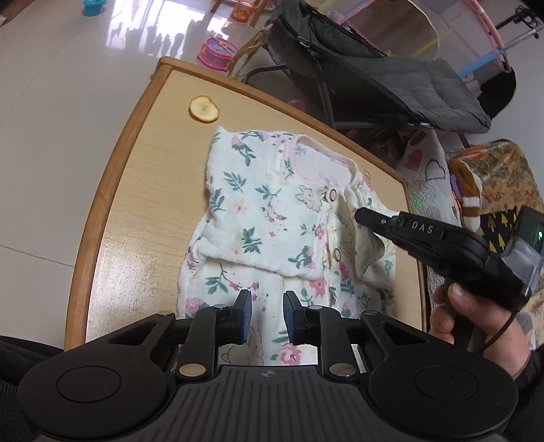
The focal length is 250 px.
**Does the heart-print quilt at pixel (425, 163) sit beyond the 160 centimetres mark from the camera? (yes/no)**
No

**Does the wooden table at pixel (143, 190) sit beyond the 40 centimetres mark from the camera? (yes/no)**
No

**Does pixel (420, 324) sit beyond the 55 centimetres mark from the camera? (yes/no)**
No

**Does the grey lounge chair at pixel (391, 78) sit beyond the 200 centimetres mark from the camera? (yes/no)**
No

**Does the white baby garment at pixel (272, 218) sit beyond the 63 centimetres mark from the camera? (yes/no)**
No

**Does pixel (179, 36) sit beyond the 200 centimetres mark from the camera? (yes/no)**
No

